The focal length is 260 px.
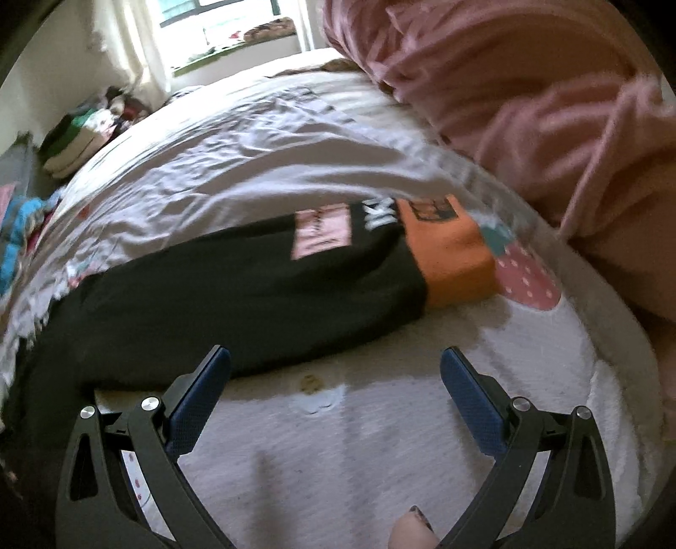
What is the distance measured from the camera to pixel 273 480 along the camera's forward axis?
93mm

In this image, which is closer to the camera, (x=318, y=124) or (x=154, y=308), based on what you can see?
(x=154, y=308)

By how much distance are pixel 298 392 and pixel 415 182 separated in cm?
17.6

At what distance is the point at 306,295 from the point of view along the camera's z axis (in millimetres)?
150

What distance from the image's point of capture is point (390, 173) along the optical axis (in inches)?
8.04

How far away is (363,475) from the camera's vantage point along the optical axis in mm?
91

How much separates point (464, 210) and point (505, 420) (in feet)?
0.466

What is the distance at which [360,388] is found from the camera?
12.0cm

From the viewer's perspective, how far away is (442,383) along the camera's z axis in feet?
0.375

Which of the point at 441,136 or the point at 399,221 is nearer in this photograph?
the point at 399,221

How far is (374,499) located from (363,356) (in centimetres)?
7.5

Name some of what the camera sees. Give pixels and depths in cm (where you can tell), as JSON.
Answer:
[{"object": "pink blanket", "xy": [549, 97]}, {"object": "orange cuff", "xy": [456, 262], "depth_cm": 13.2}, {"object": "window", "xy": [228, 25]}]

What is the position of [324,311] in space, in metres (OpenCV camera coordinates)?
(-0.006, 0.019, 0.142)

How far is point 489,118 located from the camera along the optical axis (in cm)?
14.8

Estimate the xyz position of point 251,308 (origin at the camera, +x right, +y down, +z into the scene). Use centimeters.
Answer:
(-5.2, 1.9, 15.2)

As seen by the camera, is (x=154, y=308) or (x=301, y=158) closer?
(x=154, y=308)

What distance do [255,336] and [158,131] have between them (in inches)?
34.14

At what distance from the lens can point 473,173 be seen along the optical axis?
6.84 inches
